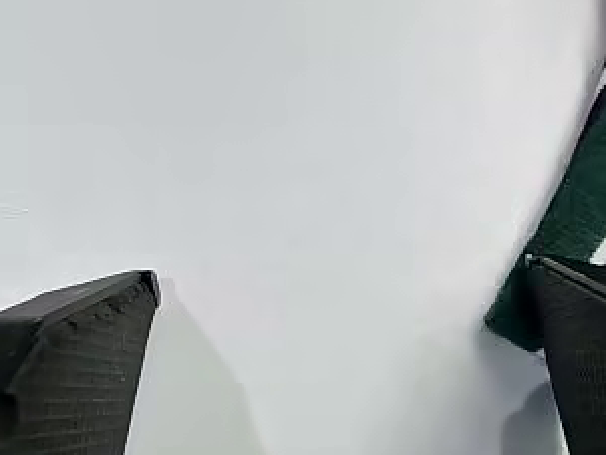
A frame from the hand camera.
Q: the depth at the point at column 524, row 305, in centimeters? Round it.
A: 11 cm.
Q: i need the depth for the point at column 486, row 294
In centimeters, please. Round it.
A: About 11 cm from the camera.
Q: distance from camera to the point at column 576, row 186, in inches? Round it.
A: Close to 5 in.
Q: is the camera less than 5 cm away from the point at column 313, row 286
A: nope
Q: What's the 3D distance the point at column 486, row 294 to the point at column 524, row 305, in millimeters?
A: Close to 7 mm.
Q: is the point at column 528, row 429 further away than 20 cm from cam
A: nope
